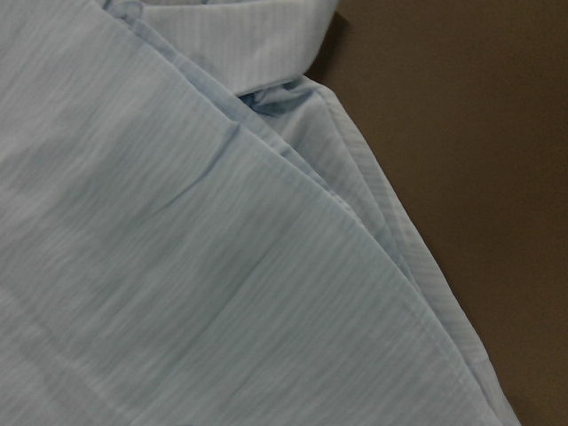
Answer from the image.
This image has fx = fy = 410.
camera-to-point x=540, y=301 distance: 184 mm
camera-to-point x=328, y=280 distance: 198 mm
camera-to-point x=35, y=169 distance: 230 mm
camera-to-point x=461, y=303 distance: 190 mm
